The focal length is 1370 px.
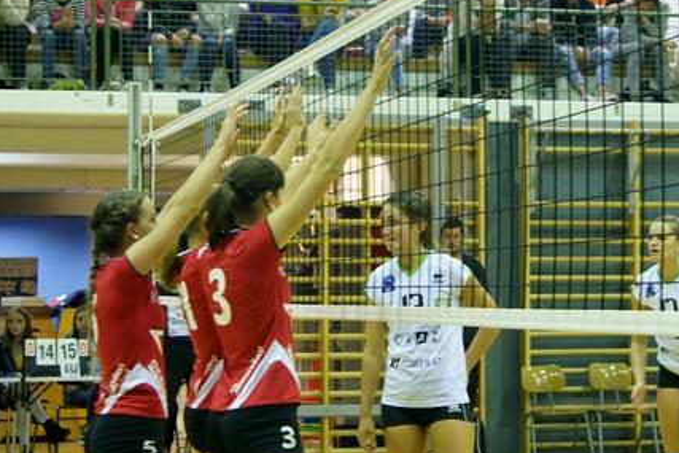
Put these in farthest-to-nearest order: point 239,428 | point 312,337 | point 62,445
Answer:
1. point 62,445
2. point 312,337
3. point 239,428

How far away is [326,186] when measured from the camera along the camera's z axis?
14.3ft

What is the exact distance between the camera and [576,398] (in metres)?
13.5

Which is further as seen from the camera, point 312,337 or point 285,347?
point 312,337

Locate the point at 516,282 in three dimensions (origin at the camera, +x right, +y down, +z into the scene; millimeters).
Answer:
(1609, 507, 12425)

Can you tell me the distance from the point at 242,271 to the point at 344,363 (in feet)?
31.3

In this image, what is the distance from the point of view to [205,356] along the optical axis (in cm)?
527

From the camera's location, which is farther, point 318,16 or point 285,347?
point 318,16

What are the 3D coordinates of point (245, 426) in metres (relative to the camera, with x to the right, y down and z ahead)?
(-0.30, 0.64, 4.39)

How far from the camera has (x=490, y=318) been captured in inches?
208

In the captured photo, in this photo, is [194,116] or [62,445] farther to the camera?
[62,445]

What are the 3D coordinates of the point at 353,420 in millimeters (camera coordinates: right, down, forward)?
(148, 2007, 14132)

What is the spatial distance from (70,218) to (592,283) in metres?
11.0

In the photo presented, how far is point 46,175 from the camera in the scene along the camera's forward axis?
764 inches

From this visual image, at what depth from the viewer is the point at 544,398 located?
1344 centimetres

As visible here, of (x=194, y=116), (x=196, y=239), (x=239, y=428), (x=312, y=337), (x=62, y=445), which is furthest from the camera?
(x=62, y=445)

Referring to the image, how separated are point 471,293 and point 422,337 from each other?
32cm

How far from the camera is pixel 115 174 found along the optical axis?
1934 cm

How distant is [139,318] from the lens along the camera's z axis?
4.91 meters

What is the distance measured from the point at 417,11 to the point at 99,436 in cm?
713

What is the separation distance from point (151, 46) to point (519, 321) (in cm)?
869

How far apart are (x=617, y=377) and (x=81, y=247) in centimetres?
1113

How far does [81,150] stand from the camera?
1499cm
